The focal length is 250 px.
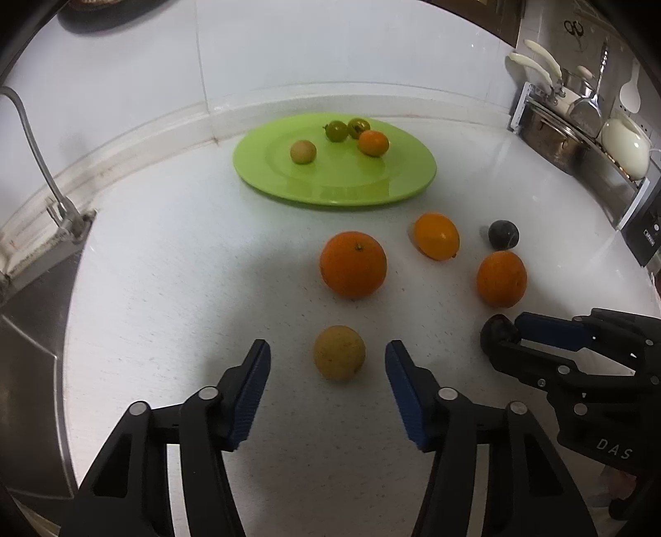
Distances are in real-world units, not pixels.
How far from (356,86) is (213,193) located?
0.288 meters

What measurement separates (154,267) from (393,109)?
0.426 m

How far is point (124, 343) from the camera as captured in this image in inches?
5.10

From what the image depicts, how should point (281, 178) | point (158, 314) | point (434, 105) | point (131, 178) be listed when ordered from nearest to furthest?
point (158, 314)
point (281, 178)
point (131, 178)
point (434, 105)

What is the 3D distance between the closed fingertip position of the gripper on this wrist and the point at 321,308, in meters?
0.029

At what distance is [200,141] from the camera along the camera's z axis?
0.285 m

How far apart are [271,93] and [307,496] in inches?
16.66

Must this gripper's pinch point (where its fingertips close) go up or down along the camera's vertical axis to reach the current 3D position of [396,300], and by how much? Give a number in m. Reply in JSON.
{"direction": "up", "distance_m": 0.021}

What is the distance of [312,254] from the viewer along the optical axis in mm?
178

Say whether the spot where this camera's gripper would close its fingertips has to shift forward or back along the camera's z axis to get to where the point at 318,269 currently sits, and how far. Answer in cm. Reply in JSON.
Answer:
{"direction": "forward", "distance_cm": 4.0}

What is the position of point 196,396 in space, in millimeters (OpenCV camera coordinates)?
(-43, 38, 69)

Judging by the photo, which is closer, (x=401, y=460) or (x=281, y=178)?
(x=401, y=460)

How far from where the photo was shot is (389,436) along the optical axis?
0.111 m

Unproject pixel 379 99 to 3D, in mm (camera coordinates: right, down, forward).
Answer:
(86, -296, 335)

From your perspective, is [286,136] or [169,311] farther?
[286,136]

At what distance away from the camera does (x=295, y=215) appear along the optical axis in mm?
201

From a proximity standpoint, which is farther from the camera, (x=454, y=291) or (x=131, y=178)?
(x=131, y=178)

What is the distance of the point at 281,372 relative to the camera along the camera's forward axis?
0.426 ft

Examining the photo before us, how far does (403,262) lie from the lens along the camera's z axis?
17.7 cm

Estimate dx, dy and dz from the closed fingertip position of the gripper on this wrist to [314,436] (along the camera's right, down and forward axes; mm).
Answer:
(-6, 45, -20)

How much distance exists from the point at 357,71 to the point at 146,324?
1.384 feet

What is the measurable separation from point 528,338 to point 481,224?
0.126m

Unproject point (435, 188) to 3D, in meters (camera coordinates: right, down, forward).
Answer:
(0.114, -0.097, 0.239)

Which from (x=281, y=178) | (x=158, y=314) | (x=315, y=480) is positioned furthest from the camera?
(x=281, y=178)

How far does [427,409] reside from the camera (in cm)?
6.7

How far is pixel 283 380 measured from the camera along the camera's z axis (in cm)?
12.8

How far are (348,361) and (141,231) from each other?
0.218 metres
